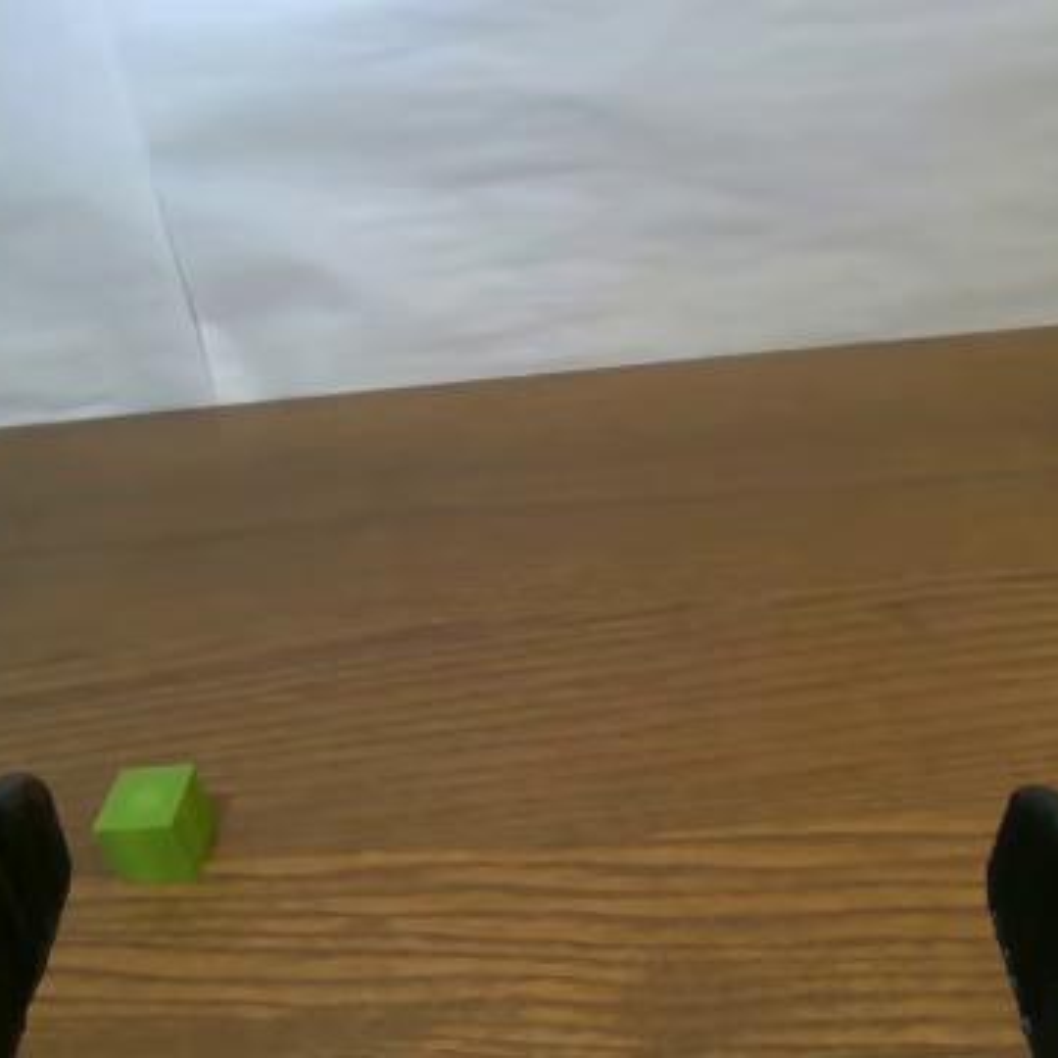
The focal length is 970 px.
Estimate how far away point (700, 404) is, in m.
0.578
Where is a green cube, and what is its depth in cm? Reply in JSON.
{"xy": [154, 818], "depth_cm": 31.5}
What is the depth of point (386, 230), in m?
0.596
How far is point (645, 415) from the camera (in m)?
0.575
